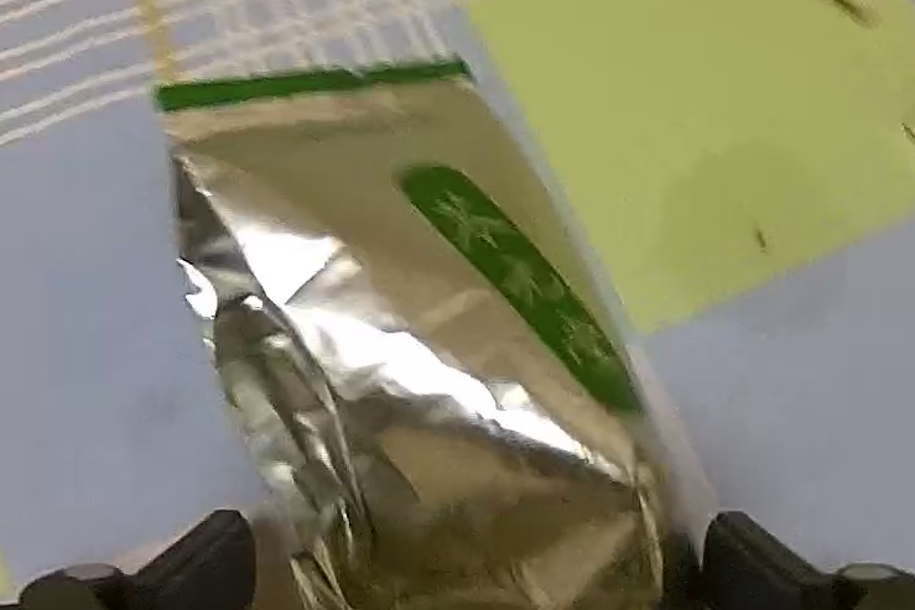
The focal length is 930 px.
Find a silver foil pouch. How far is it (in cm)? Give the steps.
Position in the image: (417, 359)
Opposite edges: (266, 478), (622, 352)
Apparent span = sqrt((622 - 266)^2 + (478 - 352)^2) = 378 px
Physical span ≈ 5.8 cm
Depth = focal length * physical span / apparent span = 930 * 5.8 / 378 = 14.3 cm
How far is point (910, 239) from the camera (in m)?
0.239
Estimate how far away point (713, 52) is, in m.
0.245
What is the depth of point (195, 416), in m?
0.184
